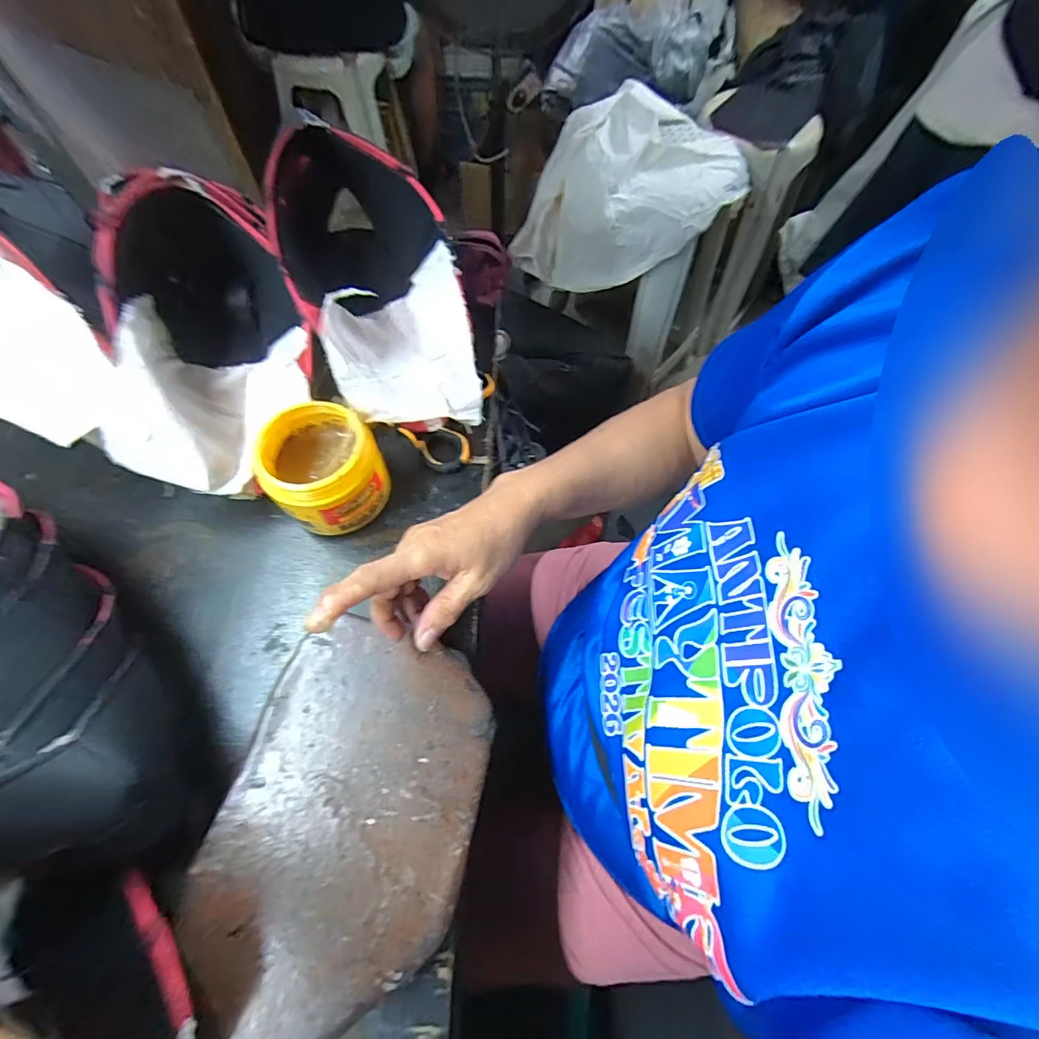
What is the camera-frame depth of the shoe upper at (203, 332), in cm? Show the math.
Opposite edges: (193, 174), (201, 493)
Actual span across the view ~ 27.9 cm
Span in pixels = sqrt((201 - 193)**2 + (493 - 174)**2) = 319 px
Focal length ~ 480 px
Distance = focal length * actual span / span in pixels = 480 * 27.9 / 319 = 42.0 cm
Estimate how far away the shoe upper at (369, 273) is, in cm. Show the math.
Opposite edges: (310, 119), (440, 420)
Actual span across the view ~ 29.6 cm
Span in pixels = sqrt((440 - 310)**2 + (420 - 119)**2) = 328 px
Distance = focal length * actual span / span in pixels = 480 * 29.6 / 328 = 43.3 cm
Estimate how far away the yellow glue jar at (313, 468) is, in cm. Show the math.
Opposite edges: (252, 472), (389, 472)
Actual span across the view ~ 12.2 cm
Span in pixels = 389 - 252 = 137 px
Distance = focal length * actual span / span in pixels = 480 * 12.2 / 137 = 42.7 cm
